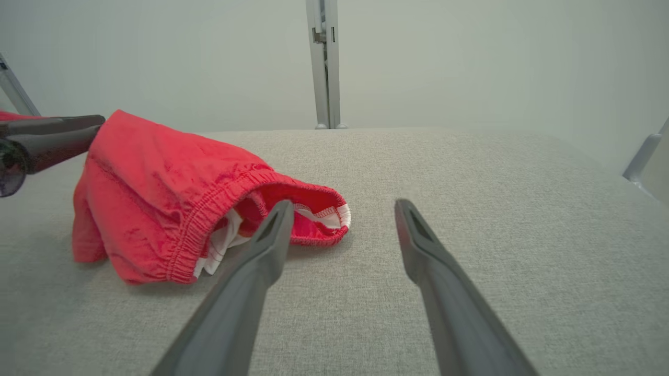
Straight-line distance, the surface at column 565, row 292 to the garment seen at column 157, row 183? Answer in a sentence.
=> The distance is about 32 centimeters.
Tell me the distance between the camera and the garment seen at column 157, row 183. Answer in a sentence.
=> It's roughly 19 centimeters from the lens.
Depth of the surface at column 565, row 292 from the viewer? Tell me briefly.
=> Depth: 19 centimeters.
